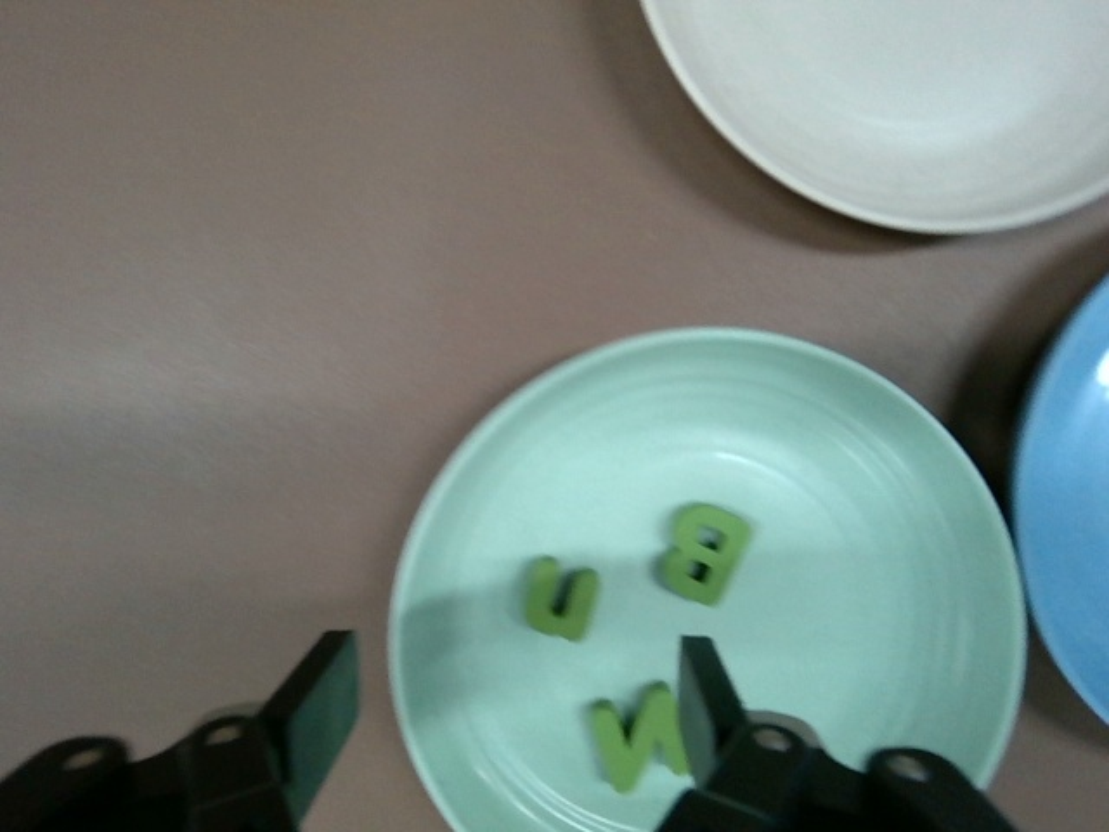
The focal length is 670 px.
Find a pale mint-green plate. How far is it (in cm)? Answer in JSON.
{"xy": [867, 435], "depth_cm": 21.6}
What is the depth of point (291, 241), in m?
0.226
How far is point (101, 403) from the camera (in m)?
0.228
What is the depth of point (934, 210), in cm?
21.2
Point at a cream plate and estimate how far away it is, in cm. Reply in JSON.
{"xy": [901, 104], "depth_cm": 22.3}
